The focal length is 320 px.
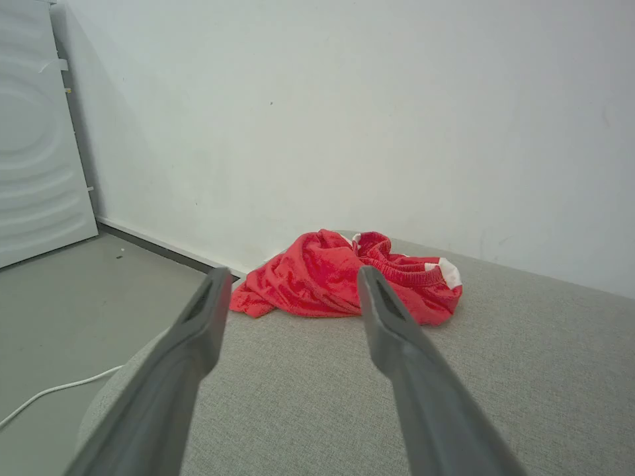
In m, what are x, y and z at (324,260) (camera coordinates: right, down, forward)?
(0.008, 0.028, 0.393)

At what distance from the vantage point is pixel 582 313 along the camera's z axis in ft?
1.24

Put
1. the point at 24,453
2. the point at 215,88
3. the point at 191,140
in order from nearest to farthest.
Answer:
1. the point at 24,453
2. the point at 215,88
3. the point at 191,140

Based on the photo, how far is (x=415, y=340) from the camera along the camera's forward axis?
0.08 metres

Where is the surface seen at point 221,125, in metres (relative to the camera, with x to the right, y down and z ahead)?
(-0.271, -0.316, 0.914)

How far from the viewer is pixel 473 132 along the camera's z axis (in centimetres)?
61.4

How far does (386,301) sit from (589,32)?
64.3 cm

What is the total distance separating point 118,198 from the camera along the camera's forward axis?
132.7 cm

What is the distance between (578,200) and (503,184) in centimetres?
12.1

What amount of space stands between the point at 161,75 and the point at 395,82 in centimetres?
71.3

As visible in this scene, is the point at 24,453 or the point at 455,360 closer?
the point at 455,360

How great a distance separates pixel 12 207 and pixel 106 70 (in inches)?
23.31

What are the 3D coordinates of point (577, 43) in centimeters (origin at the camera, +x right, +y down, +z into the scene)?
(39.7, -29.8, 49.7)

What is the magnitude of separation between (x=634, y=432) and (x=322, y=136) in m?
0.70

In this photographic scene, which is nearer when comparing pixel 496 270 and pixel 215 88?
pixel 496 270

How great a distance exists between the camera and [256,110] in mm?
838

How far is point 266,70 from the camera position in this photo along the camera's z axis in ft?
2.58

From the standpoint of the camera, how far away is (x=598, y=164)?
53.3 centimetres

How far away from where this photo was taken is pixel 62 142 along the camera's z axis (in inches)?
47.04

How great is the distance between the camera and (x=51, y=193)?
3.921ft

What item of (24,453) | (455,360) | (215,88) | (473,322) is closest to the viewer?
(455,360)

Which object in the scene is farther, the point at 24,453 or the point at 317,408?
the point at 24,453

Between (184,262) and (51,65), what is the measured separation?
84.5 centimetres
